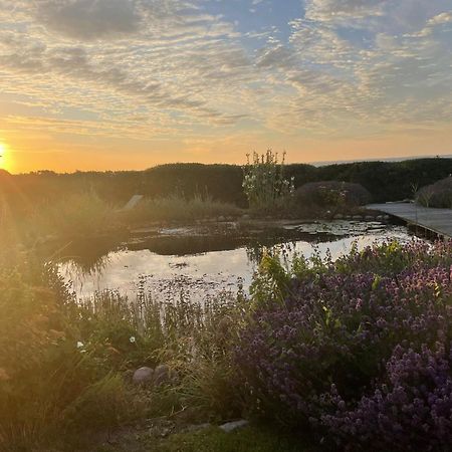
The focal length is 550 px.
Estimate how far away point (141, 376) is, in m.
4.488
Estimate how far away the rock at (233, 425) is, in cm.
325.0
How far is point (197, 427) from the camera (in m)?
3.352
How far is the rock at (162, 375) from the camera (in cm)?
442.2
